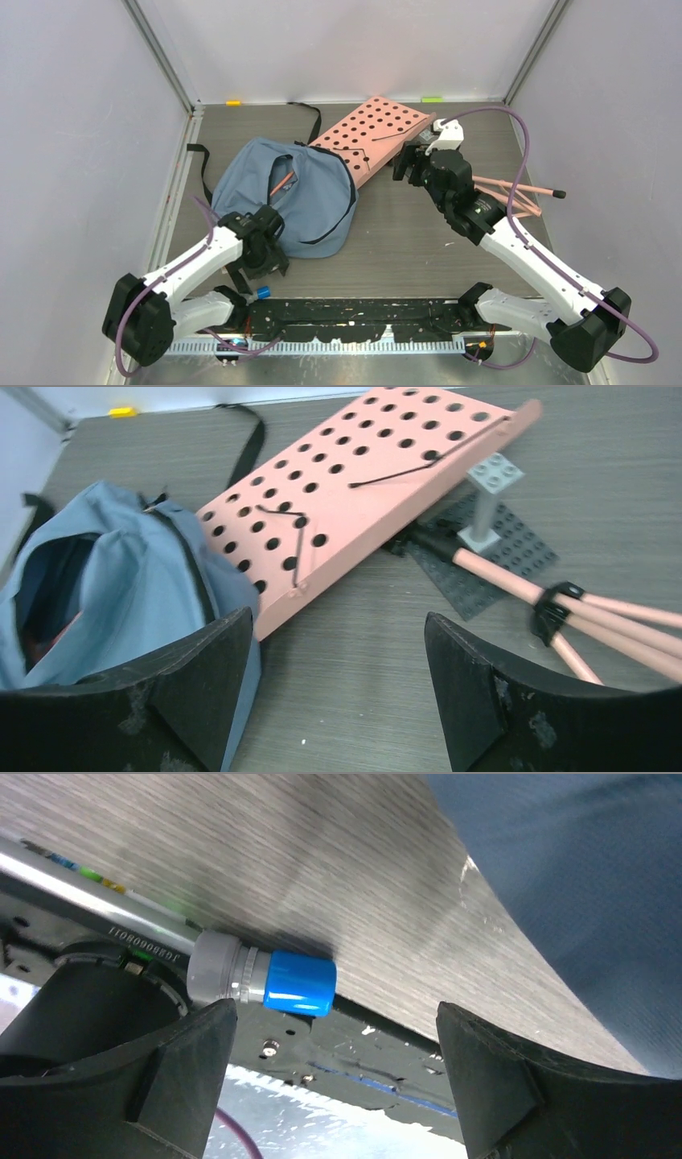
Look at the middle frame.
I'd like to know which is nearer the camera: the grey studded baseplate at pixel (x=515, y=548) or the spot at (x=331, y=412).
grey studded baseplate at pixel (x=515, y=548)
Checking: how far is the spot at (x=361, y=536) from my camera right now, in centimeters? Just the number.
34.2
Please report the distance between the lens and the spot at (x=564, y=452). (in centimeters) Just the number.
44.3
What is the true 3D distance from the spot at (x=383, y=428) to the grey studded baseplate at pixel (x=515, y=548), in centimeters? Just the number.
24.2
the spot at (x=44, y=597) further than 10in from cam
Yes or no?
yes
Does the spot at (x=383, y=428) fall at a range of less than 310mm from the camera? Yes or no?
no
